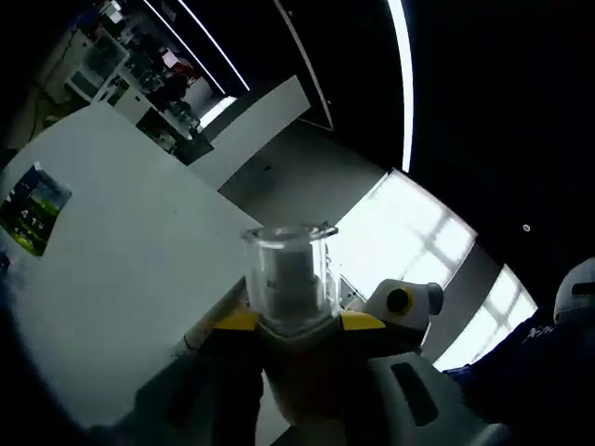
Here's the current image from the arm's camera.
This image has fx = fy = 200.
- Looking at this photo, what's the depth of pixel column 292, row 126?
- approx. 408.3 centimetres
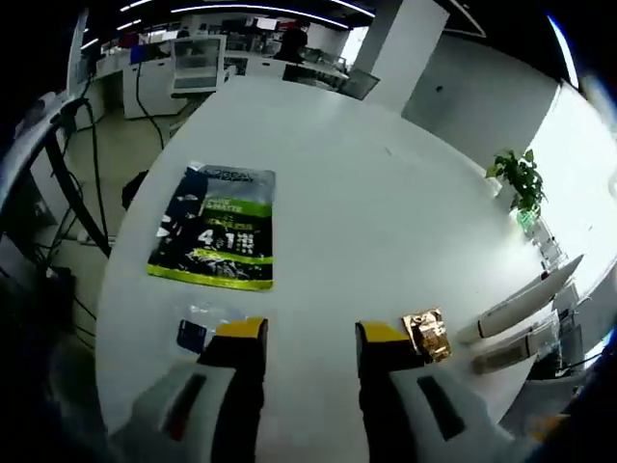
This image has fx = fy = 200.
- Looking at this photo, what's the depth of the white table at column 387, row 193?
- approx. 31.6 centimetres
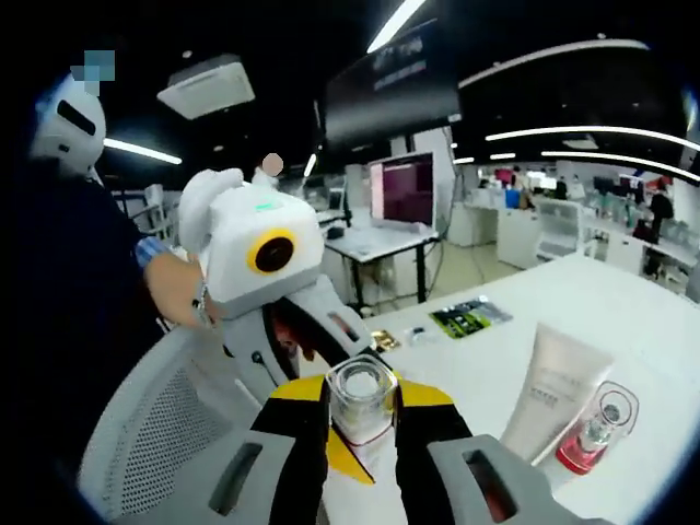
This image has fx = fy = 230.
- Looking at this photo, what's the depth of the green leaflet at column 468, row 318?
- approx. 45.1 centimetres
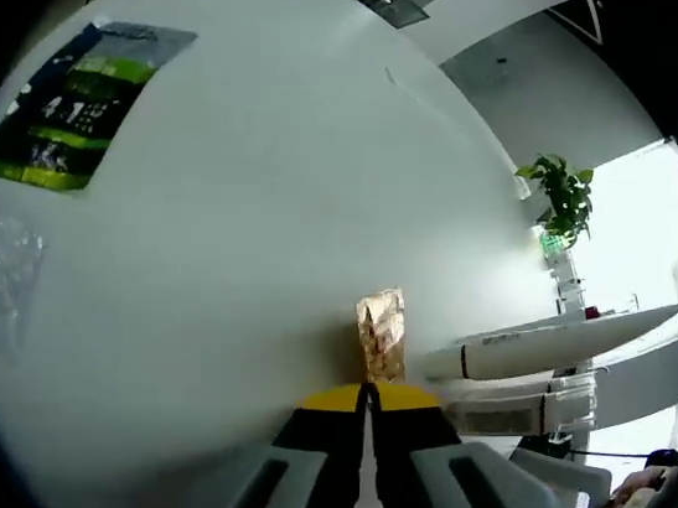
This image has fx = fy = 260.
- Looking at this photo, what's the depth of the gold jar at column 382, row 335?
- approx. 11.7 centimetres
